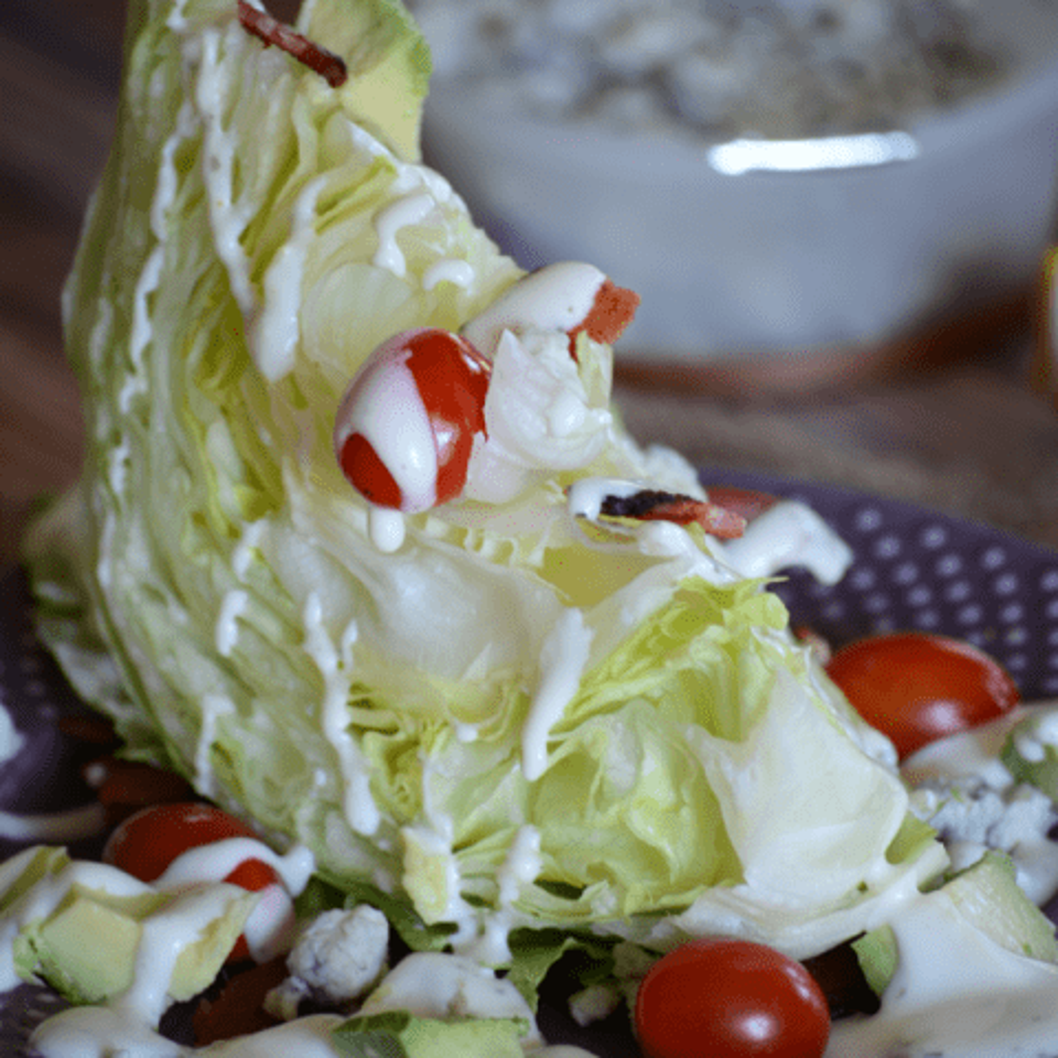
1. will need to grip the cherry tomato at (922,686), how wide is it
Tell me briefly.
17 mm
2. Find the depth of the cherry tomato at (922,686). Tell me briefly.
Somewhere near 309 mm.
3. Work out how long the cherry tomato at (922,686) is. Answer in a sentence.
I'd put the cherry tomato at (922,686) at 27 mm.
